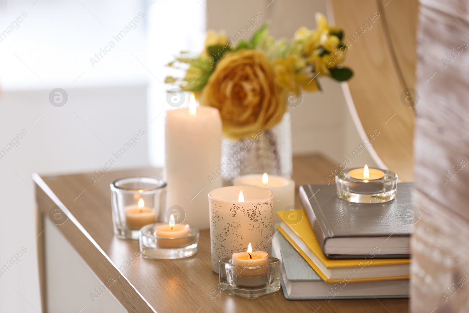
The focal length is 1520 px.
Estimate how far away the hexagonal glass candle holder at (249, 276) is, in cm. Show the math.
Edge pixels: (219, 276), (280, 276)
True size ≈ 6.8 cm
Apparent size = 280 − 219 = 61 px
Depth = focal length × true size / apparent size = 1520 × 6.8 / 61 = 169.4 cm
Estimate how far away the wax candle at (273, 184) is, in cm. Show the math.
Edge pixels: (233, 184), (294, 184)
True size ≈ 7.7 cm
Apparent size = 294 − 233 = 61 px
Depth = focal length × true size / apparent size = 1520 × 7.7 / 61 = 191.9 cm
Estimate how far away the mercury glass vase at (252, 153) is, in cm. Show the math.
Edge pixels: (286, 112), (286, 177)
True size ≈ 8.8 cm
Apparent size = 177 − 112 = 65 px
Depth = focal length × true size / apparent size = 1520 × 8.8 / 65 = 205.8 cm
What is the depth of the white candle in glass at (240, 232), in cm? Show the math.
Edge pixels: (218, 188), (218, 273)
True size ≈ 9.7 cm
Apparent size = 273 − 188 = 85 px
Depth = focal length × true size / apparent size = 1520 × 9.7 / 85 = 173.5 cm
